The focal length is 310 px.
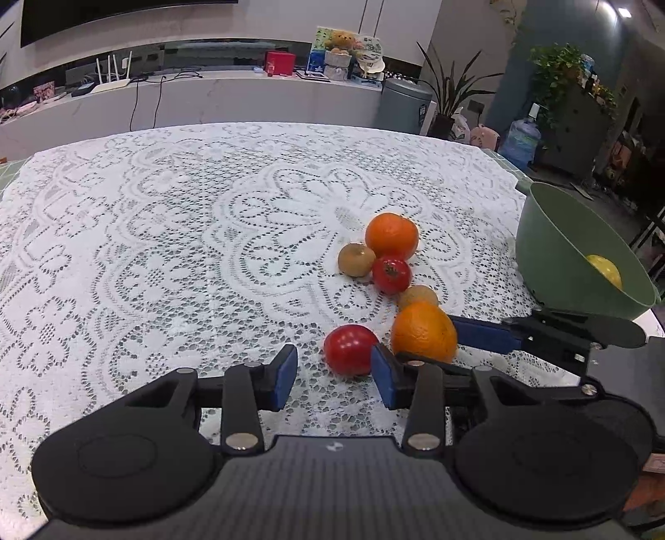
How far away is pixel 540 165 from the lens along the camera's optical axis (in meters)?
2.245

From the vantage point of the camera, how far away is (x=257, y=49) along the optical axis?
1314 millimetres

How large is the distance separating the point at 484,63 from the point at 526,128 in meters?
0.600

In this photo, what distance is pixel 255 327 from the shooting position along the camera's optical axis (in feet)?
0.639

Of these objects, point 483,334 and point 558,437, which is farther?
point 483,334

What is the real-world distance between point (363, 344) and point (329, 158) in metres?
0.302

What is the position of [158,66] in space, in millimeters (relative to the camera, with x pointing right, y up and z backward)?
(-911, 1102, -1138)

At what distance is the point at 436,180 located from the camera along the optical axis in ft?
1.373

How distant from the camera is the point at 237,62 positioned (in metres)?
1.336

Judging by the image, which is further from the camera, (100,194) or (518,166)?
(518,166)

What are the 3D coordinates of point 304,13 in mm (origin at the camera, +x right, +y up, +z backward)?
(-161, 1422, -1205)

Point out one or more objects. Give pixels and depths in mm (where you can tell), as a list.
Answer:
- green bowl [553,258]: 223 mm
- lace cloth [166,233]
- yellow fruit [605,270]

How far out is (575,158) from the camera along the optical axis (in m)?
2.306

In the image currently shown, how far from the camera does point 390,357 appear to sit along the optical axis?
0.413ft

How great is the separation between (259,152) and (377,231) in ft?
0.751

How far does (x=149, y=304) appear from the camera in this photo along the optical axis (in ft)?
0.611

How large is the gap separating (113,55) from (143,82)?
0.320 metres

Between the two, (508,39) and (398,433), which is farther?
(508,39)
